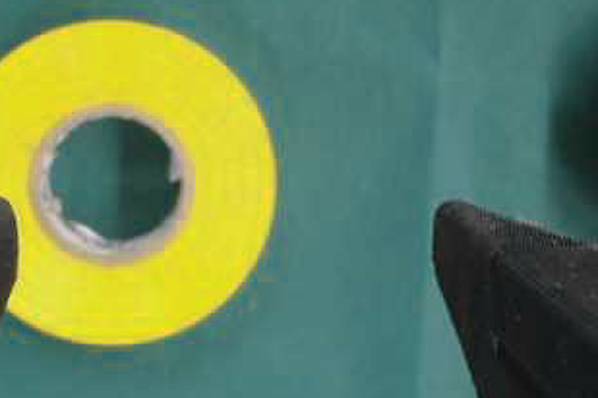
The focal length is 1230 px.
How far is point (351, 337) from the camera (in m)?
0.31
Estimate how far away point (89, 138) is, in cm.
29.9
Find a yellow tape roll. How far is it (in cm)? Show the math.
Pixel: (91, 290)
Opposite edges: (31, 41), (201, 317)
Apparent size = √((201 - 31)² + (317 - 41)²) = 324 px
Real size ≈ 7.4 cm
Distance = focal length × real size / apparent size = 1230 × 7.4 / 324 = 28.1 cm
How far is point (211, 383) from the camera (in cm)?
30.7
